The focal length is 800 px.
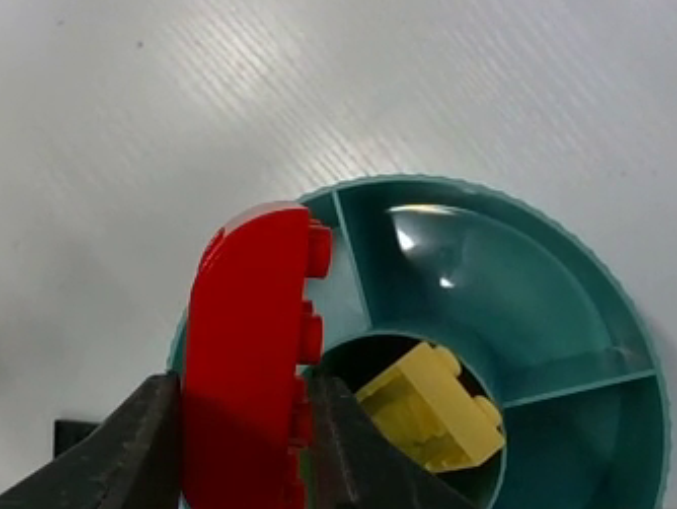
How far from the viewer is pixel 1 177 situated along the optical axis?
1.194 feet

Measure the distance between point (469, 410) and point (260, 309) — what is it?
74mm

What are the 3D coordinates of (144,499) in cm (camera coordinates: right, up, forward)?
(-2.5, -3.1, 9.9)

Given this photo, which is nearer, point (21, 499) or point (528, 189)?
point (21, 499)

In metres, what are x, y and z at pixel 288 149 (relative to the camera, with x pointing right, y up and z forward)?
(-0.021, 0.044, 0.337)

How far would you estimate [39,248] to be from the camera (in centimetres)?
36.0

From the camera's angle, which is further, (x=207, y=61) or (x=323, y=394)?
(x=207, y=61)

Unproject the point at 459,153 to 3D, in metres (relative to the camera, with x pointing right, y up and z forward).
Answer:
(0.047, 0.040, 0.323)

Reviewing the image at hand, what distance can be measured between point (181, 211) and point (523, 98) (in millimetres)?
149

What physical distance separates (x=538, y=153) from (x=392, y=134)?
5.8 cm

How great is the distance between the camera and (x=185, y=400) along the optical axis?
5.58 inches

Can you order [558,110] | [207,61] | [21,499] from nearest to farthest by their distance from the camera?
[21,499]
[558,110]
[207,61]

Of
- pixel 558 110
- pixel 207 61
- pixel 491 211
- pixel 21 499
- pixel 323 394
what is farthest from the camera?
pixel 207 61

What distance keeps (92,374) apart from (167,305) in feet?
0.16

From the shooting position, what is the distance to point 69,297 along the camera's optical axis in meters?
0.36

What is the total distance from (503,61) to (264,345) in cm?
21.5

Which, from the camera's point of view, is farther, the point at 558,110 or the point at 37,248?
the point at 37,248

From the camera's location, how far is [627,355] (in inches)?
9.07

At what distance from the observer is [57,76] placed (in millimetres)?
359

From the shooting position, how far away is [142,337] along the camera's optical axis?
34.9cm

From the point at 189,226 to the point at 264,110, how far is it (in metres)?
0.06

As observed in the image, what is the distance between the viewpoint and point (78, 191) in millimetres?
356

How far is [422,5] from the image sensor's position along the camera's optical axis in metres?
0.33
